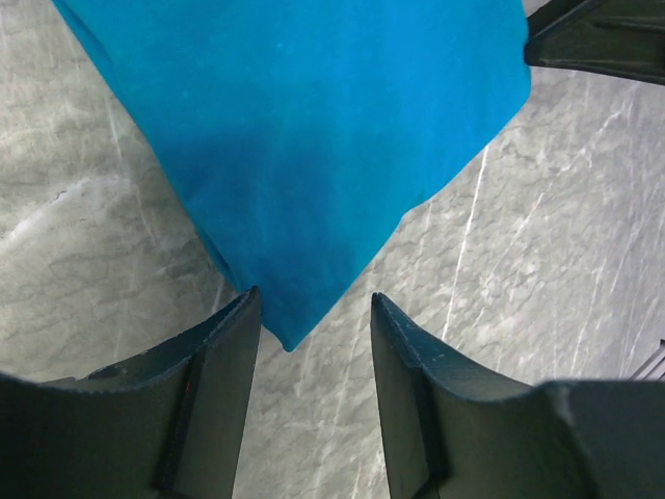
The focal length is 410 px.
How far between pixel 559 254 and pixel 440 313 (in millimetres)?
156

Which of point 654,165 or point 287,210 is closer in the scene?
point 287,210

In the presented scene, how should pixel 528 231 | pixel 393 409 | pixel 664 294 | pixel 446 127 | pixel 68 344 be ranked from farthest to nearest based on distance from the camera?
pixel 664 294 → pixel 528 231 → pixel 446 127 → pixel 68 344 → pixel 393 409

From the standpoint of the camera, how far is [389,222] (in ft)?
0.639

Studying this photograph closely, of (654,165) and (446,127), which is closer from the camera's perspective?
(446,127)

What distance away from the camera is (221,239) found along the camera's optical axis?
154 millimetres

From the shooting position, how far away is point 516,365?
0.329 meters

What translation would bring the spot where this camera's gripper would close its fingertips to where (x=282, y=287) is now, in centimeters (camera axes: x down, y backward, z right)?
(-0.3, -1.5, -1.4)

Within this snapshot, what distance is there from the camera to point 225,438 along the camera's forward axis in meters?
0.104

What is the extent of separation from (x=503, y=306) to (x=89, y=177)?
0.907ft

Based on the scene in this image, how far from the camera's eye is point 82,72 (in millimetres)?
131

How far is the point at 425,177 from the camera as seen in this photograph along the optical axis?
20.5 cm

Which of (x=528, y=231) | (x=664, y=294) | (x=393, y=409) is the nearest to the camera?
(x=393, y=409)

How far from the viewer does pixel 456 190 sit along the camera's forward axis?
0.251 meters

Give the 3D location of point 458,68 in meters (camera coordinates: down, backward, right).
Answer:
(-0.096, -0.211, 0.067)

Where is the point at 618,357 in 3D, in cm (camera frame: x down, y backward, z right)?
(12.3, -47.3, 33.8)

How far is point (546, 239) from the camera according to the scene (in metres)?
0.327

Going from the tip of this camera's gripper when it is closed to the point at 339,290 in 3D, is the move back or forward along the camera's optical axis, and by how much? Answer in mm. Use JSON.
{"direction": "forward", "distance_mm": 30}

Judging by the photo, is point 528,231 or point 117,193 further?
point 528,231

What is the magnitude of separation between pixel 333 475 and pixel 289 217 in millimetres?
151

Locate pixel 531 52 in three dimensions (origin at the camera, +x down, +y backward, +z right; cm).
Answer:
(-11.1, -22.5, 11.2)

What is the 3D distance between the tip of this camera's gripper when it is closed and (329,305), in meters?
0.030

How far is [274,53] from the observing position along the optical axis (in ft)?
0.511

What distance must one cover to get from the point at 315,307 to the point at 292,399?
0.057 m

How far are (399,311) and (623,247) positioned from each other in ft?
1.405

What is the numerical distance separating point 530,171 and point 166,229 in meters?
0.260

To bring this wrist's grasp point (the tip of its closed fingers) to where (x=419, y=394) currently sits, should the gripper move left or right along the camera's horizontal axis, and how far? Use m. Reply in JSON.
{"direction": "right", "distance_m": 0.021}
